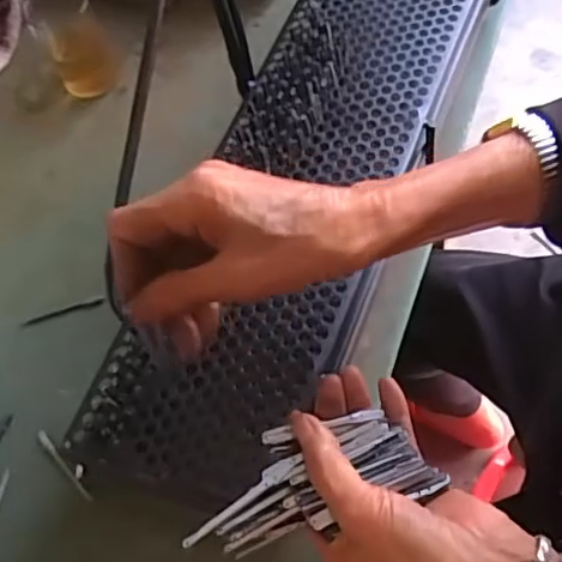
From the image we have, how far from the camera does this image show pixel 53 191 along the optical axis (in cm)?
62.9

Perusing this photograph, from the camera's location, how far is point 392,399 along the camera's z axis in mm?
380

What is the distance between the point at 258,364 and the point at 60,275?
0.750 feet

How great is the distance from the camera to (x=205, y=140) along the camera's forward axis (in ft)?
2.073

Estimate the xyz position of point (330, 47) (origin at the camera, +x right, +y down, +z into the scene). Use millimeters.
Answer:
(40, -177, 530)

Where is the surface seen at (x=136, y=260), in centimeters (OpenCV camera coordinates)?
(-6.9, -0.9, 34.2)

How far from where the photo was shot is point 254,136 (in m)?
0.495

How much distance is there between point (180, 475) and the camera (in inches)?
15.71

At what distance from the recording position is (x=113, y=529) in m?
0.460

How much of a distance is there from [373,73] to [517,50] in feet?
3.598

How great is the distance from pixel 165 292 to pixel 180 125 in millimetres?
326

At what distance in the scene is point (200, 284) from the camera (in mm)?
331

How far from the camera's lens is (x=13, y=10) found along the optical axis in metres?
0.720

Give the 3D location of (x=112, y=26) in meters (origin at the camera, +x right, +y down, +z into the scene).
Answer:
(-0.163, -0.249, 0.711)

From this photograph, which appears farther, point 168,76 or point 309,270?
point 168,76

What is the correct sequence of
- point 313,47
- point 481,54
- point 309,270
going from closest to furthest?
point 309,270, point 313,47, point 481,54

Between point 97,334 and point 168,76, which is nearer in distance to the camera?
point 97,334

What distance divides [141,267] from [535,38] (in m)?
1.391

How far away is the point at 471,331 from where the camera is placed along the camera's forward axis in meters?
0.543

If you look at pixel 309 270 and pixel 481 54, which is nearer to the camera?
pixel 309 270

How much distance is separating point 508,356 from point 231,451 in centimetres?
25.2

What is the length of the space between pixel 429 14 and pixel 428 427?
0.639 meters

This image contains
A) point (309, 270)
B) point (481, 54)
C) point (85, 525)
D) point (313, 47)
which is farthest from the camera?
point (481, 54)
